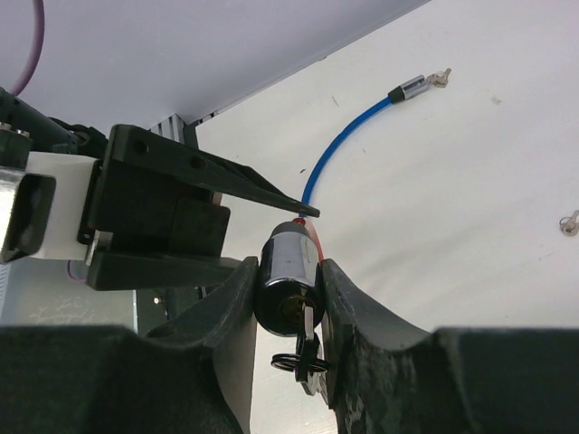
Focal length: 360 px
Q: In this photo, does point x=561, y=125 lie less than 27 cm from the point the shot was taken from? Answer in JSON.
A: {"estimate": false}
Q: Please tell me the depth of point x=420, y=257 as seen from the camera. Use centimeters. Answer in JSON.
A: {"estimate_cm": 46.7}
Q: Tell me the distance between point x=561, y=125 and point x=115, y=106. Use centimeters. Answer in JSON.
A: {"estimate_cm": 80.7}
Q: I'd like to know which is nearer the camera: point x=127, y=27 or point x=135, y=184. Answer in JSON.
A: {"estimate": "point x=135, y=184"}
